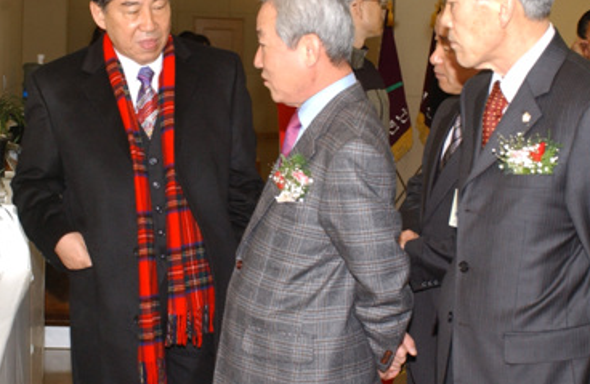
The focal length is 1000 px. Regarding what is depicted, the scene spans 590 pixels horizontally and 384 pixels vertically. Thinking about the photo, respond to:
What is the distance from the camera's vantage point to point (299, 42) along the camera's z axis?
2257 millimetres

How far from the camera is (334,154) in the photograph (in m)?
2.17

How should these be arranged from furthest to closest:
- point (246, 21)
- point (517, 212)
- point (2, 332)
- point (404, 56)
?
point (246, 21) → point (404, 56) → point (2, 332) → point (517, 212)

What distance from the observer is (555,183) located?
2.03 metres

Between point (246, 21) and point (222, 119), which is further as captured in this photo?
point (246, 21)

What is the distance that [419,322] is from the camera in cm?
287

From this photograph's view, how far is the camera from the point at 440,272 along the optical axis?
271 centimetres

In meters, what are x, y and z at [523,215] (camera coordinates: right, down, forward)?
(0.46, 0.05, 2.06)

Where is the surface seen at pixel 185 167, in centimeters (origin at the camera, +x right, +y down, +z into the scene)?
(-29, -7, 265)

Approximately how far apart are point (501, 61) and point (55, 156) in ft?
4.01

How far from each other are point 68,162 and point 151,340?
0.52 m

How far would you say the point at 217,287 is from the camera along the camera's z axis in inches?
106

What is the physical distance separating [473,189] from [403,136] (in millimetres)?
3484

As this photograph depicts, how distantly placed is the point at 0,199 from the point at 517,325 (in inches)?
90.6

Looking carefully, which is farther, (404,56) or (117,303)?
(404,56)

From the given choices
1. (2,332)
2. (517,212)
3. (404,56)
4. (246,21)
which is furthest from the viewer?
(246,21)

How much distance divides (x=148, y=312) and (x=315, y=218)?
63 cm

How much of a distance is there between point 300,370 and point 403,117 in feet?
12.3

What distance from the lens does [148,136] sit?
8.81ft

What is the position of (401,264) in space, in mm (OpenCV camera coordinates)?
(228, 156, 2183)

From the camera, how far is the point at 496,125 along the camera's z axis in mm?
2201

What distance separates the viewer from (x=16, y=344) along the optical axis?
9.68ft

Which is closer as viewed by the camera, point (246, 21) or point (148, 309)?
point (148, 309)
